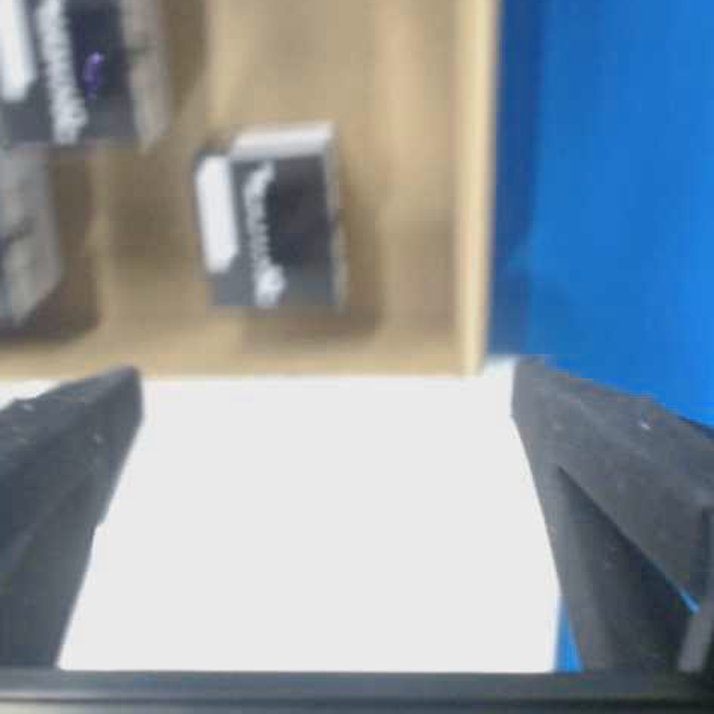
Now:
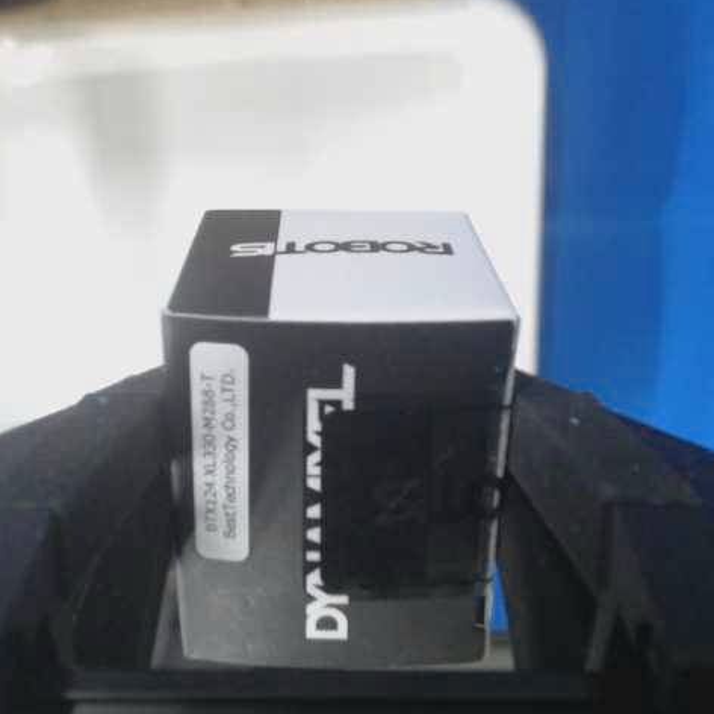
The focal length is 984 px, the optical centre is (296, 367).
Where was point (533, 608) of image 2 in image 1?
on the gripper
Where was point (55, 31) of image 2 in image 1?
hidden
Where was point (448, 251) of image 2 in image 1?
out of view
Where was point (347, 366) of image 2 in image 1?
out of view
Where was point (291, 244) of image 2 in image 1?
out of view
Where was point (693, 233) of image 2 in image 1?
hidden
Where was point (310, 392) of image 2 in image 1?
out of view
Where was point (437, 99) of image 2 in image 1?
[446, 441]
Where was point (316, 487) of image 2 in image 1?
out of view
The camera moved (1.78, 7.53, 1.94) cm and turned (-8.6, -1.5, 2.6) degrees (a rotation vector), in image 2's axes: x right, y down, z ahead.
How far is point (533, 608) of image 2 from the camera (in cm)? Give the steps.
Match in image 1: it moves with the camera, so can't triangulate
Estimated depth ≈ 12.2 cm
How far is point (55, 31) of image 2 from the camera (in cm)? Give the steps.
Match in image 1: hidden, so can't triangulate
Estimated depth ≈ 35.9 cm
